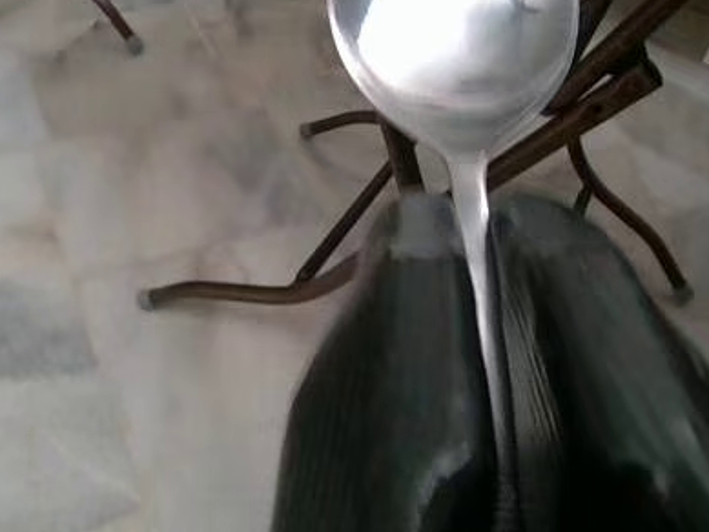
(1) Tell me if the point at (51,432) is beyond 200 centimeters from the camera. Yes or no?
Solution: No.
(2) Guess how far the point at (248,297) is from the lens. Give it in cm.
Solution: The camera is 83.1 centimeters from the point at (248,297).
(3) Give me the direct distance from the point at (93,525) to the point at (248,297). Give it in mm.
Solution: Around 276 millimeters.
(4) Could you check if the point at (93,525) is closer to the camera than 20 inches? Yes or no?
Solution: No.
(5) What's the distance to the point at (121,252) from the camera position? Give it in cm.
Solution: Somewhere near 100.2 centimeters.
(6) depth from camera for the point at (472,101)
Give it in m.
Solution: I'd say 0.117 meters.
